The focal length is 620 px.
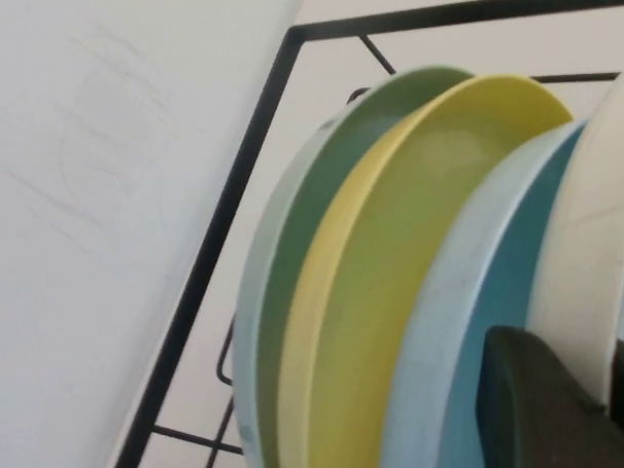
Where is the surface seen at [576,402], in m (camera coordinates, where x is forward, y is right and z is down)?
(0.086, 0.036, 0.023)

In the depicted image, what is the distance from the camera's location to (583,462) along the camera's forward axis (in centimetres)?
7.1

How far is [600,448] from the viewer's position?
7.6 cm

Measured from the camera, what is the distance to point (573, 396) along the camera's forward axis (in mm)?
88

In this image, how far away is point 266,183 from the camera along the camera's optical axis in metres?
0.537

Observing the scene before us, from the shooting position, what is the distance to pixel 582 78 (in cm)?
37.2

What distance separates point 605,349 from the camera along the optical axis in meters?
0.102

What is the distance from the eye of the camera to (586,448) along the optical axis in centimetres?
7.4

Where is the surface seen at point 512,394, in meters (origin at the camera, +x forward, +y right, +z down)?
(0.089, 0.028, 0.023)

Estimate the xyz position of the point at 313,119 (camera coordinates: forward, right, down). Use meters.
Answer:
(0.530, 0.001, -0.097)

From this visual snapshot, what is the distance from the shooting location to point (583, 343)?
0.345 feet

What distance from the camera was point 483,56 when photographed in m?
0.438
